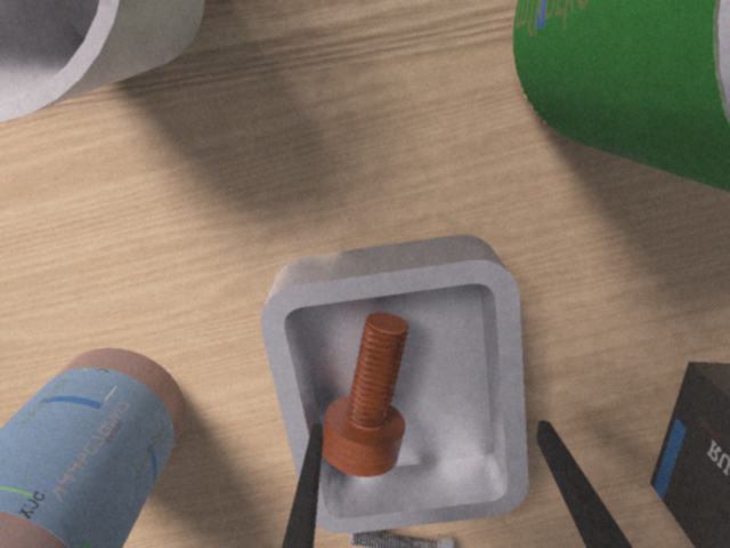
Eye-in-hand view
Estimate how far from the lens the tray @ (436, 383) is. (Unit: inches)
That's 8.3 in.
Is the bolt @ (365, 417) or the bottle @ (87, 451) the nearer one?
The bottle is closest.
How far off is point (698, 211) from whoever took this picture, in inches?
Its depth is about 7.4 in.
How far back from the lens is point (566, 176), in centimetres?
The depth is 18.3 cm.
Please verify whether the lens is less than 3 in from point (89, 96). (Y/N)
N.
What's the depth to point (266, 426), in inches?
Maybe 8.7 in.
